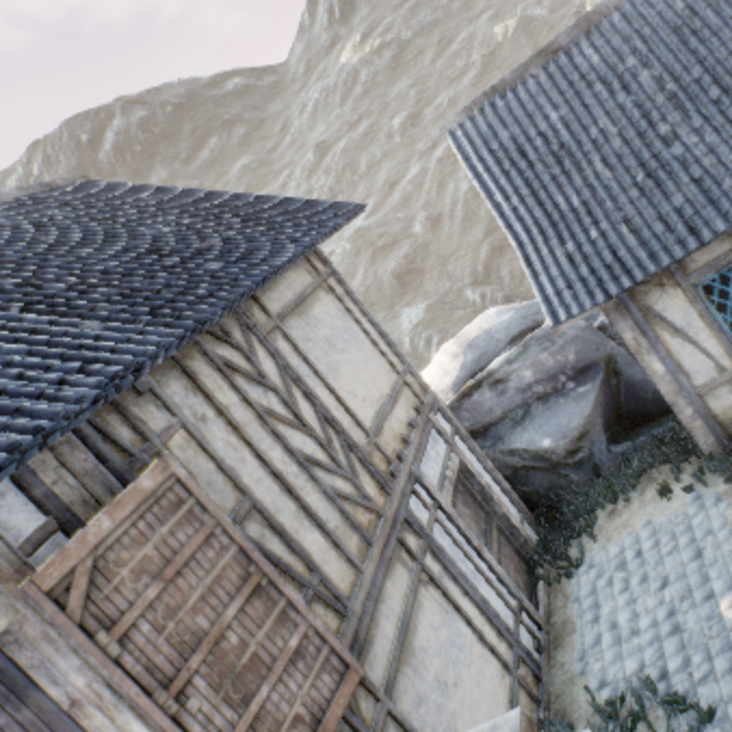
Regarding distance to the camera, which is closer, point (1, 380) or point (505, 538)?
point (1, 380)

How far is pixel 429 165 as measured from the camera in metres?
53.7

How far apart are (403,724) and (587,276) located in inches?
215

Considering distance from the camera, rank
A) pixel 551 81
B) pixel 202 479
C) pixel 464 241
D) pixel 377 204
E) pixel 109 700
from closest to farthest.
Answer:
pixel 109 700, pixel 202 479, pixel 551 81, pixel 464 241, pixel 377 204

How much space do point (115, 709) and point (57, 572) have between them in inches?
33.6

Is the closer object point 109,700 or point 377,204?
point 109,700

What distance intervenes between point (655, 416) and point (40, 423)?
31.8 ft

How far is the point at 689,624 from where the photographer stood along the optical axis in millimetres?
7580

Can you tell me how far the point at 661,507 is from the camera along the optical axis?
9511 millimetres

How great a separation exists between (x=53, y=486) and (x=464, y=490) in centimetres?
614

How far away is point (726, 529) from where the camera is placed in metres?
8.27

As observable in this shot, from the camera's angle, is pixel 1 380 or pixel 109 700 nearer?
pixel 109 700

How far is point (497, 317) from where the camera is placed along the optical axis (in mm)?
13256

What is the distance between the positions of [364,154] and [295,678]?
63968 millimetres

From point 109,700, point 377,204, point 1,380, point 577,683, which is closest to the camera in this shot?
point 109,700

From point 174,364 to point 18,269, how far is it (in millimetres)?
1944

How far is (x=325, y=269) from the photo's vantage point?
989cm

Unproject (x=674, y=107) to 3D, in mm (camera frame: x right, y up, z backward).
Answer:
(4080, 3424, -8394)

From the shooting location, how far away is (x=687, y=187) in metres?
8.11

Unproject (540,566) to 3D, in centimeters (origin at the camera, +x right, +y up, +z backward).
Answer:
(260, -288, -1012)

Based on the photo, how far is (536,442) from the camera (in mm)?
11197

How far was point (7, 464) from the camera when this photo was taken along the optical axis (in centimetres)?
392

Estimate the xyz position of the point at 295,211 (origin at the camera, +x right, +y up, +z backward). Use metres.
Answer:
(-0.95, 2.26, -10.03)
